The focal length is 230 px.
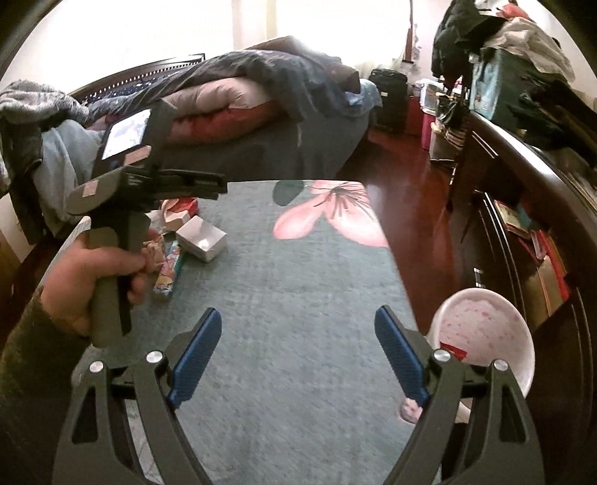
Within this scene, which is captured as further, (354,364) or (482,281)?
(482,281)

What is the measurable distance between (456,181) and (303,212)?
3.985 ft

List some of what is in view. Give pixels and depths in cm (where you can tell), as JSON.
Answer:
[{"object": "cluttered dresser", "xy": [522, 157]}, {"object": "bed", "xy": [283, 123], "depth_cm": 52.4}, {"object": "floral table", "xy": [283, 269], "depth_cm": 23.0}]

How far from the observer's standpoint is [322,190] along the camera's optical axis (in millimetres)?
340

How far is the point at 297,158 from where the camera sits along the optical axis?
2.082ft

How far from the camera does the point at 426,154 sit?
6.163 feet

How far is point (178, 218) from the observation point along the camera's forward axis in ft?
0.835

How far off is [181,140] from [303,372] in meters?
0.647

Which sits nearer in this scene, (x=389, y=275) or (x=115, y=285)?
(x=115, y=285)

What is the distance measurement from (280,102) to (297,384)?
540mm

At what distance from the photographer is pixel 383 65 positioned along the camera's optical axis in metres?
1.959

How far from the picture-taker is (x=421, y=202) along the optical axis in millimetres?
1279

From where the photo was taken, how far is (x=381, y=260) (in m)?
0.235

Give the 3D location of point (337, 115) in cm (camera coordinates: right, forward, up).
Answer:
(15.7, 82.6, 54.3)

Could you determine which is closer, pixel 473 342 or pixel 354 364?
pixel 354 364

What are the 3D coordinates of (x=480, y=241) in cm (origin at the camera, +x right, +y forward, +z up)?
(66.0, 64.3, 2.1)

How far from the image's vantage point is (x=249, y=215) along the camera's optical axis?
0.974ft

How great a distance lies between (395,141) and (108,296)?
2.537 metres
